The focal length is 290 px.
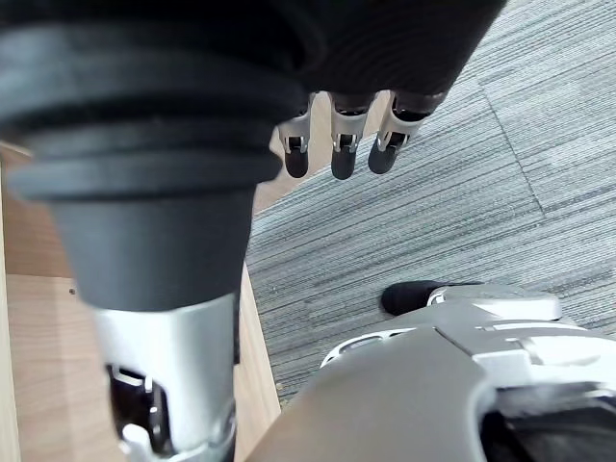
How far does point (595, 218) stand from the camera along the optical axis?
463 mm

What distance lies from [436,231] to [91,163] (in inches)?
23.42

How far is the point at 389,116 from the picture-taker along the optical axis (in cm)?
13.2

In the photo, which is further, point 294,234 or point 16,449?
point 294,234

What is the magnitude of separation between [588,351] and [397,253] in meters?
0.51

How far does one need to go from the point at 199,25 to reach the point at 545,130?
2.215ft

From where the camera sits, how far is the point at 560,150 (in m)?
0.50

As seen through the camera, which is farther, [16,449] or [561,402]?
[16,449]

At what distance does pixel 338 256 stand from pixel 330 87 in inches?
21.61

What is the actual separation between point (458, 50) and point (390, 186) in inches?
22.23

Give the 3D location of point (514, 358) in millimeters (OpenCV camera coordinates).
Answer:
(61, 33, 82)

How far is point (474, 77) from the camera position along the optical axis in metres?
0.57

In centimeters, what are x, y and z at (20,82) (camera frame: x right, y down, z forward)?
(-3.6, -2.1, 3.7)

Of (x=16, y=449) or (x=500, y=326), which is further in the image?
(x=16, y=449)

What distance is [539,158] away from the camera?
19.97 inches

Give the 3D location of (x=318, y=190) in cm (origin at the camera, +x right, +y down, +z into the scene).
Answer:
(4.3, -12.2, 65.8)

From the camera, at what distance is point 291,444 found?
0.07 meters

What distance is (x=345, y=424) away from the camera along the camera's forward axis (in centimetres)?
7.2

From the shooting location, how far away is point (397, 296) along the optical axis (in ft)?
1.79

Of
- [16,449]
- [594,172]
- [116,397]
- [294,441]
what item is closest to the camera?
[116,397]

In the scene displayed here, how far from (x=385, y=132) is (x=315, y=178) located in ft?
1.72

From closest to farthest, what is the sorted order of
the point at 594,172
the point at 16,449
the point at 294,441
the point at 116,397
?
the point at 116,397 < the point at 294,441 < the point at 16,449 < the point at 594,172

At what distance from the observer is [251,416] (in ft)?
1.84
